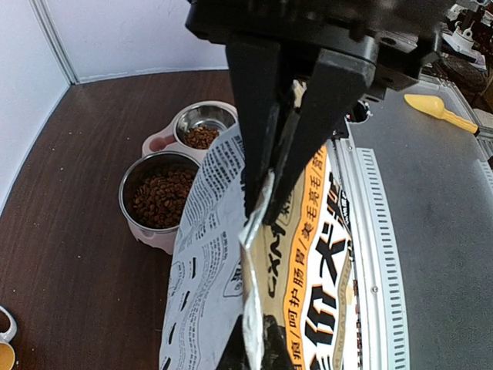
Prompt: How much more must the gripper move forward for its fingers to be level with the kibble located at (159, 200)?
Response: Around 0.259 m forward.

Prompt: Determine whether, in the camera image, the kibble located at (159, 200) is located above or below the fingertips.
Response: The kibble located at (159, 200) appears above the fingertips in the camera image.

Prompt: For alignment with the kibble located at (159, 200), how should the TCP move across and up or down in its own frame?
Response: Move the gripper 0.139 m left and 0.071 m down.

